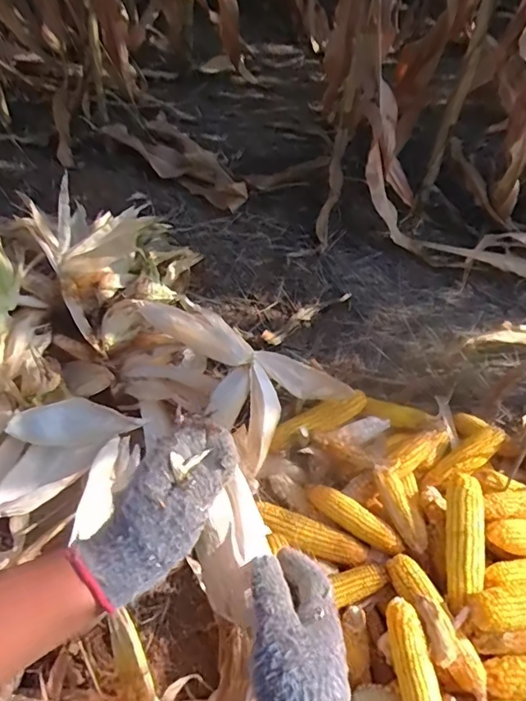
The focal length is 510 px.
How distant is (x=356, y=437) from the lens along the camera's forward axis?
0.927 meters

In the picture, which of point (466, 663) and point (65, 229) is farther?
point (65, 229)

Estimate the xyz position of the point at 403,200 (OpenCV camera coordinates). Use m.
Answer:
(0.372, -0.398, 1.351)

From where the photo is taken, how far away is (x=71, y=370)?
3.136ft

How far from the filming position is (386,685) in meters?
0.709

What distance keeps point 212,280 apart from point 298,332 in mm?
243

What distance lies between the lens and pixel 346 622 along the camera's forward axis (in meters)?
0.747

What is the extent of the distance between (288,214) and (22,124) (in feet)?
2.407

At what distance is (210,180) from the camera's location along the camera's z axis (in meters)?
1.401

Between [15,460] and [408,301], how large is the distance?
904 millimetres

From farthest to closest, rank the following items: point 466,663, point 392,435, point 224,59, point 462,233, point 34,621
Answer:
point 224,59, point 462,233, point 392,435, point 466,663, point 34,621

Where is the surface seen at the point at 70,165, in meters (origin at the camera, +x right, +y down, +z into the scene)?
(-0.505, -0.486, 1.340)

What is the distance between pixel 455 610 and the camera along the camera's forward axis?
737 millimetres

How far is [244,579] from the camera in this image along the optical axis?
41.8cm

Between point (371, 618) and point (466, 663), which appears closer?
point (466, 663)

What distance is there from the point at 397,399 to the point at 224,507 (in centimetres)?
69.4

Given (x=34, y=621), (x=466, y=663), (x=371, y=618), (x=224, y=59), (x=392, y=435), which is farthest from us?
(x=224, y=59)

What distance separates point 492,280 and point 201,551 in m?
1.136

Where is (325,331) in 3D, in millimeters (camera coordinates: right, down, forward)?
(143, -44, 1164)

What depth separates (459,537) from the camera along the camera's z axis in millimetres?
777

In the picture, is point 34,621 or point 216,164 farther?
point 216,164

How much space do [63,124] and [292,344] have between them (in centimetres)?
87.5

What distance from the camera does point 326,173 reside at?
1.360m
